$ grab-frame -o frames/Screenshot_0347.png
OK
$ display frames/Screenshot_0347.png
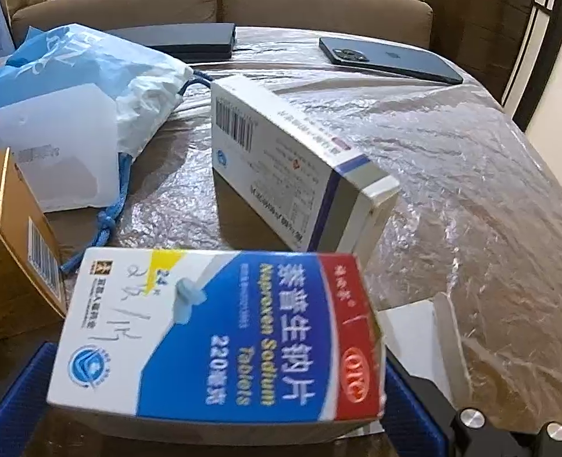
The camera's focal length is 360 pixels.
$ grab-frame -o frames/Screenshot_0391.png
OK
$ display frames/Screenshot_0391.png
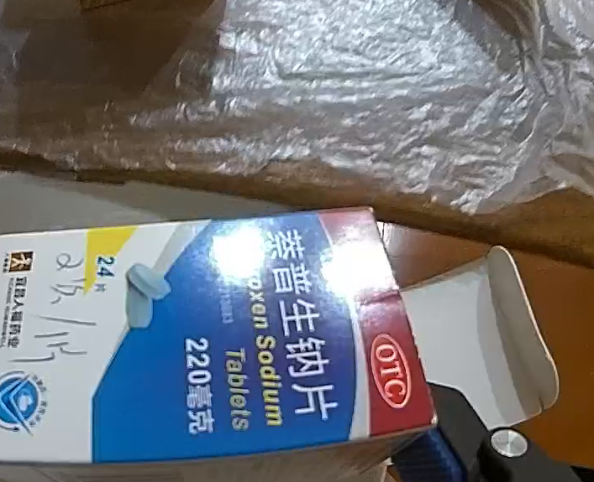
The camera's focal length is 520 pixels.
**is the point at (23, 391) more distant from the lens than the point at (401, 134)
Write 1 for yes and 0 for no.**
0

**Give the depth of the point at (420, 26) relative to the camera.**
6.2 inches.

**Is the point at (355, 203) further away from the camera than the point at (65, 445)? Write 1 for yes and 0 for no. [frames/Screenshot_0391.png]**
1

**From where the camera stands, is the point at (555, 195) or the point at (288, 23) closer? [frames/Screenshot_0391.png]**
The point at (555, 195).

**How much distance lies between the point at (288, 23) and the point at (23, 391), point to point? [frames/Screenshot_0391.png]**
5.4 inches.

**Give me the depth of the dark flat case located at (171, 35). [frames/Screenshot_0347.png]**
11.2 inches.

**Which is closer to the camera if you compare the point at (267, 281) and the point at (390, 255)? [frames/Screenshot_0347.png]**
The point at (267, 281).

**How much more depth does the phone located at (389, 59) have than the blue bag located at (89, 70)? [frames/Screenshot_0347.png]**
6.1 inches.

